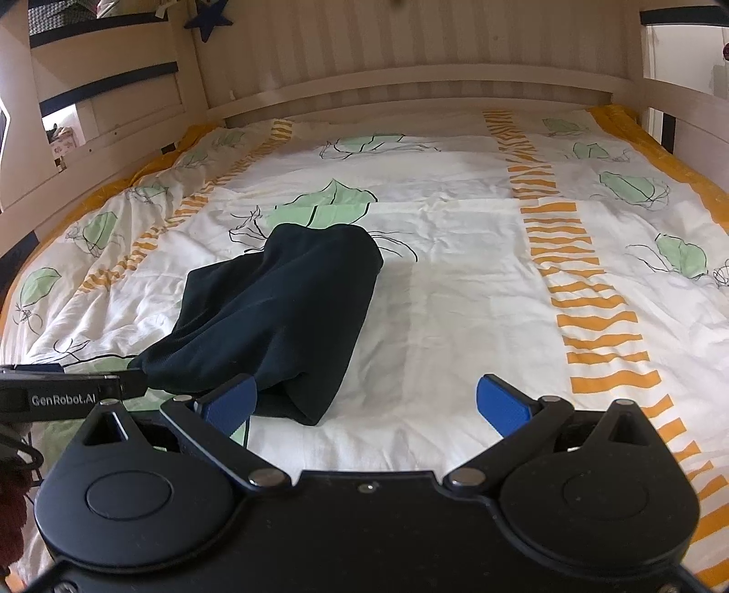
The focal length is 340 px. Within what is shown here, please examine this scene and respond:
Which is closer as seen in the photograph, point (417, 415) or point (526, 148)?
point (417, 415)

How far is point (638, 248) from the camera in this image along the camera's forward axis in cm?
37.4

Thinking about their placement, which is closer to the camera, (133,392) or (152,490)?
(152,490)

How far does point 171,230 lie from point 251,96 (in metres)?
0.96

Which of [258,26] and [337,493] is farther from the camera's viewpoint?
[258,26]

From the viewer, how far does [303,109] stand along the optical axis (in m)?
1.30

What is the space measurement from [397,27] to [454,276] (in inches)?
46.92

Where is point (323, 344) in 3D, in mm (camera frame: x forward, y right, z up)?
(265, -36, -35)

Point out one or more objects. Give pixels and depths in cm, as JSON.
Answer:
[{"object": "wooden headboard", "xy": [410, 86], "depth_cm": 115.3}]

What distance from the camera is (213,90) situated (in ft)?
4.26

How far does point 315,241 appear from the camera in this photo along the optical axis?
39.1 centimetres

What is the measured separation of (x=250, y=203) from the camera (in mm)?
755

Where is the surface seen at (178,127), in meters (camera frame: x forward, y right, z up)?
(1.207, -0.858, 0.774)

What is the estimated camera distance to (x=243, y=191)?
0.82 meters

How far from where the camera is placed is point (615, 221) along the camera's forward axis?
16.73 inches

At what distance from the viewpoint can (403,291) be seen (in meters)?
0.40

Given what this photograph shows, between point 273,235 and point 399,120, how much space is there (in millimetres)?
897

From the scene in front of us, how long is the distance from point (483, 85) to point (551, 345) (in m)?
1.21
